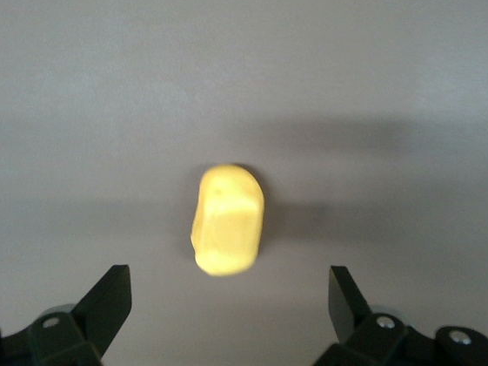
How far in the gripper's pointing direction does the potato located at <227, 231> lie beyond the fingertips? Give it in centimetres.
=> 9.4 centimetres.
